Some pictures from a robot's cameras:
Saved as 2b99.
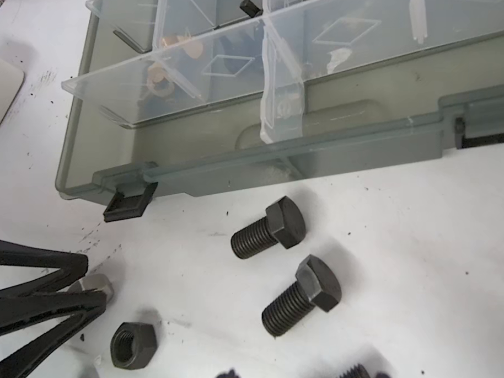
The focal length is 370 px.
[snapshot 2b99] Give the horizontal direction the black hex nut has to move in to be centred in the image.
right
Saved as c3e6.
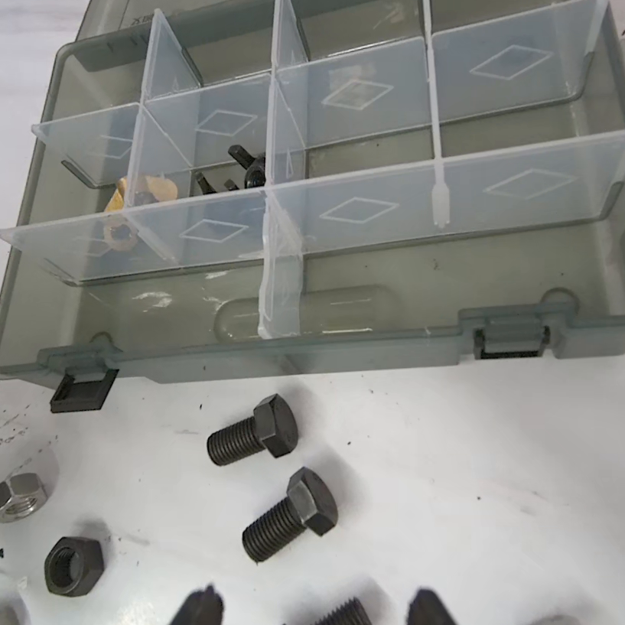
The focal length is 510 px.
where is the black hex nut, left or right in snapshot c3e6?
left
